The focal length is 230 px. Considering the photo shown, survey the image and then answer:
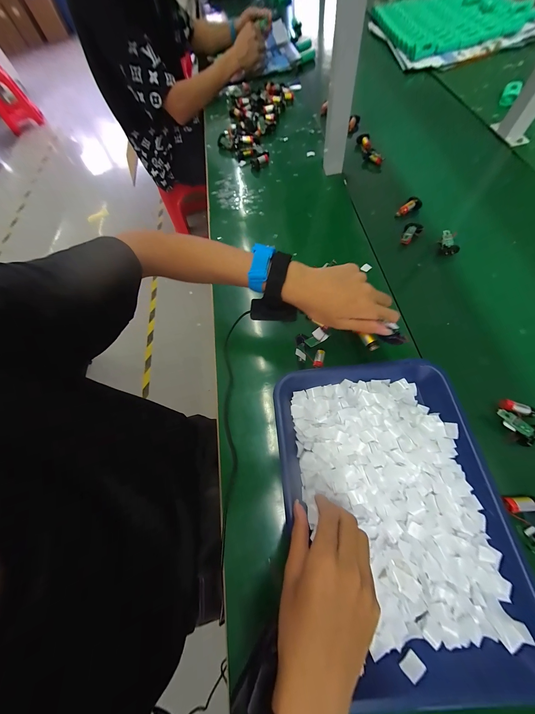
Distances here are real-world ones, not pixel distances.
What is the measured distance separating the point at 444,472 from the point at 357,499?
0.399ft

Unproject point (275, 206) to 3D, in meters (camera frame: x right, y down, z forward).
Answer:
(0.018, -0.361, 0.552)

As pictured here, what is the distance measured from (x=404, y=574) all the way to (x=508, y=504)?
0.160m

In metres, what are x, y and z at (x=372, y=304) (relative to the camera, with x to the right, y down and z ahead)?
(0.129, -0.065, 0.282)

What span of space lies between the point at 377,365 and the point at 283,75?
1152mm

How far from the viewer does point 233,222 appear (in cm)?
55.6

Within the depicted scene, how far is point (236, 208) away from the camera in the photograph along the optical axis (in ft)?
1.856

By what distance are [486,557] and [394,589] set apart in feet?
0.363

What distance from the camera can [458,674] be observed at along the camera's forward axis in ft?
0.736

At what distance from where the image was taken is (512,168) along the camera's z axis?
0.569 m

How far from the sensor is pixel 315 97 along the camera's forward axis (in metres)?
0.764

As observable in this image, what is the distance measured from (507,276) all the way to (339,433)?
0.438 meters

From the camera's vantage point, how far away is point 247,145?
2.096 feet

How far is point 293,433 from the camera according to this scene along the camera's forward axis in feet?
1.101

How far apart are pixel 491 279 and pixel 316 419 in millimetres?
437

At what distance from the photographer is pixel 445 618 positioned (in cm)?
24.8

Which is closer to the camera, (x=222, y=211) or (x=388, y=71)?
(x=222, y=211)

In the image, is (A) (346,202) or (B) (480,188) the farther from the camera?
(B) (480,188)

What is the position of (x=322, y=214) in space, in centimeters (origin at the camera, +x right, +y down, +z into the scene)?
(12.9, -33.7, 54.5)

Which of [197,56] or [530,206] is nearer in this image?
[530,206]

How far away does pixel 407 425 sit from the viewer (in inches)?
12.79

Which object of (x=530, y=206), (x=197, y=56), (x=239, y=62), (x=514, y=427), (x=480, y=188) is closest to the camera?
(x=514, y=427)

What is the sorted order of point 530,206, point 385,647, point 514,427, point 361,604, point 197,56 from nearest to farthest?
point 361,604 < point 385,647 < point 514,427 < point 530,206 < point 197,56
